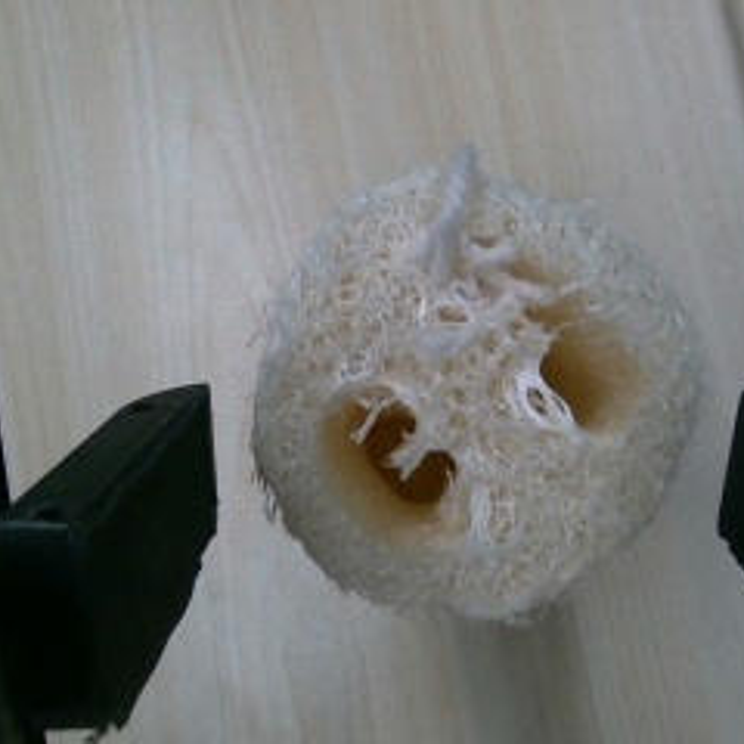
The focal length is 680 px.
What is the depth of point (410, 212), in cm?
8.7
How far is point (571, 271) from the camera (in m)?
0.09
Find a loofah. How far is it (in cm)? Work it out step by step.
Position in the image: (472, 410)
Edge pixels: (367, 596), (568, 205)
Size in the image = √((568 - 367)² + (596 - 205)²) = 440 px
Physical size ≈ 6.0 cm
Distance from the camera = focal length · physical size / size in the image = 680 · 6.0 / 440 = 9.3 cm
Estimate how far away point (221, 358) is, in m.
0.18
